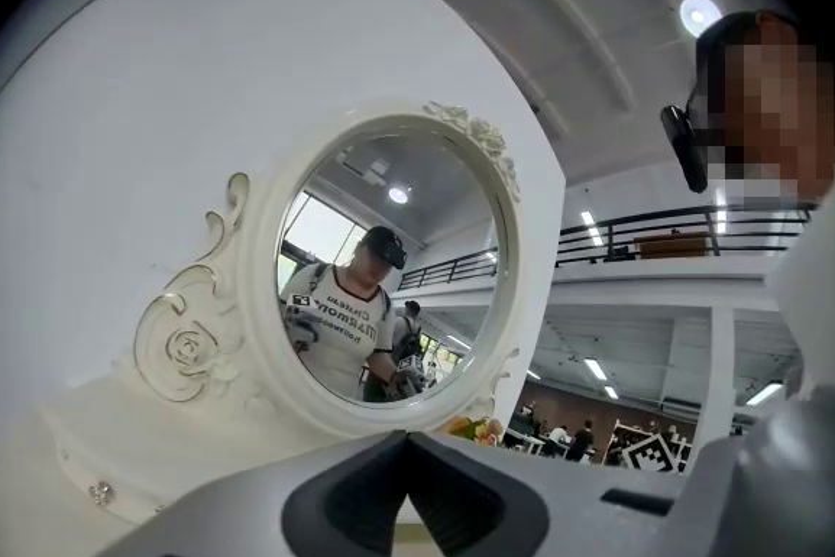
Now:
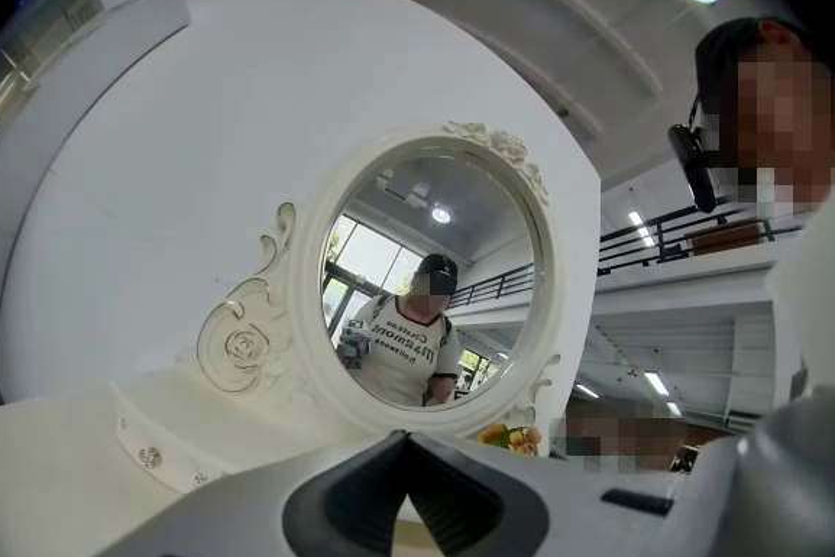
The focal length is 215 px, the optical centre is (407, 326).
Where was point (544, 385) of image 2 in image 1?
[503, 377]
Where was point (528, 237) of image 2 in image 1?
[493, 231]
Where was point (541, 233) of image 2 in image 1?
[509, 231]
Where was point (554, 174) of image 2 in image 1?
[525, 171]
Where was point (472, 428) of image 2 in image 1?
[438, 422]
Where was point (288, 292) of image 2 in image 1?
[238, 283]
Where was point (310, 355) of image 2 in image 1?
[265, 354]
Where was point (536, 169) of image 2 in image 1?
[511, 165]
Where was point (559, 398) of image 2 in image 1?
[515, 389]
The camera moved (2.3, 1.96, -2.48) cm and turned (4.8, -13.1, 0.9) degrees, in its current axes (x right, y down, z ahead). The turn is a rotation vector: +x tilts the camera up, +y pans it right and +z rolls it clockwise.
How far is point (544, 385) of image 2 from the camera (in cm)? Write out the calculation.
Same point in image 1: (503, 377)
Lens distortion: too large to triangulate
Estimated depth: about 41.4 cm
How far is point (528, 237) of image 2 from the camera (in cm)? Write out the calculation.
Same point in image 1: (493, 231)
Lens distortion: too large to triangulate
Estimated depth: about 45.3 cm
